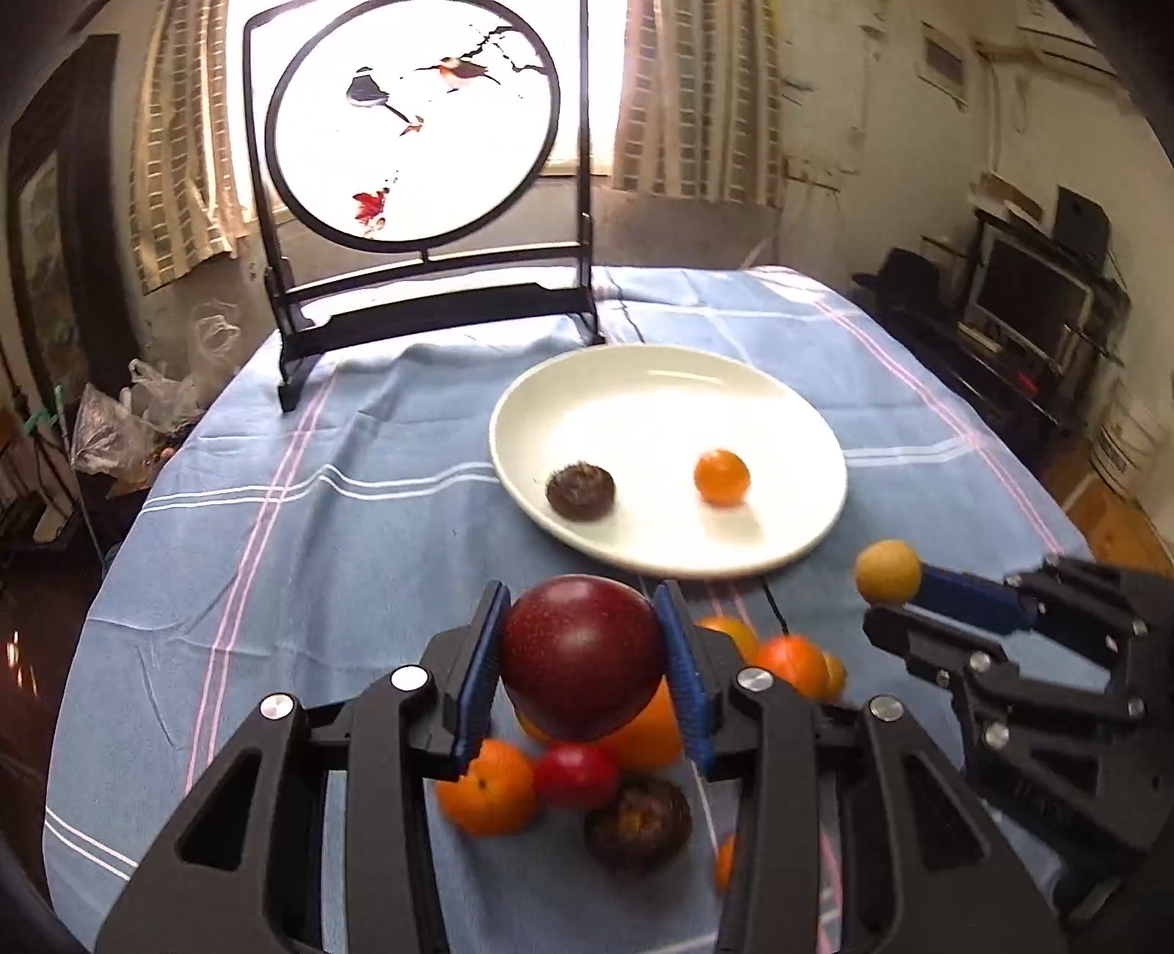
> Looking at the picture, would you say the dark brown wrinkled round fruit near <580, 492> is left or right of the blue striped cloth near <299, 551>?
right
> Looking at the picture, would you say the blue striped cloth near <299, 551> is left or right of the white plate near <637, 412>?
left
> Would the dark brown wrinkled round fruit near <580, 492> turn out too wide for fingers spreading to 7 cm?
no
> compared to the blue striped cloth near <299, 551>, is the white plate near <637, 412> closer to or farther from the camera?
farther
